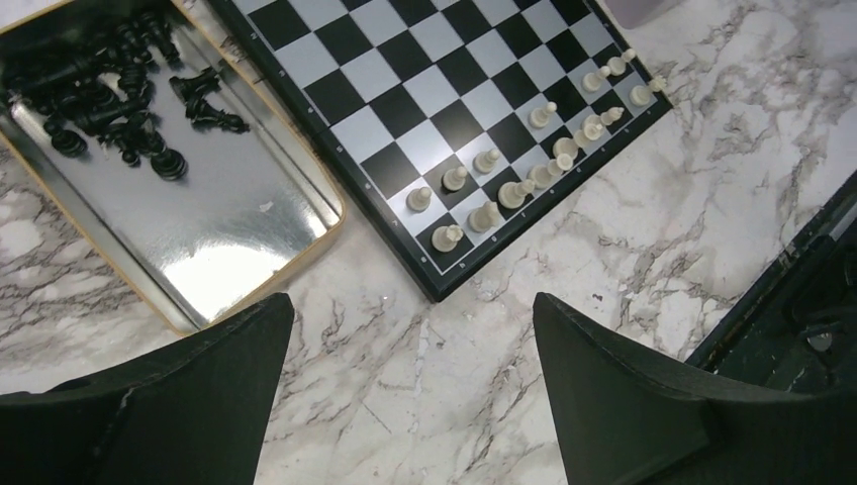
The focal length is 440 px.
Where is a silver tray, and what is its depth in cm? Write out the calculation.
Pixel: (206, 236)
Opposite edges: (88, 238), (270, 102)
Size in the image = √((270 − 88)² + (238 − 102)²) = 227 px
Real size ≈ 14.2 cm
Distance = focal length × real size / size in the image = 440 × 14.2 / 227 = 27.5 cm
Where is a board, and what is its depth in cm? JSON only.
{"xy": [411, 81], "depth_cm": 32.2}
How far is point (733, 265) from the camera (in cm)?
39.8
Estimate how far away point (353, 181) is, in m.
0.300
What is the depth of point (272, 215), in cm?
29.4
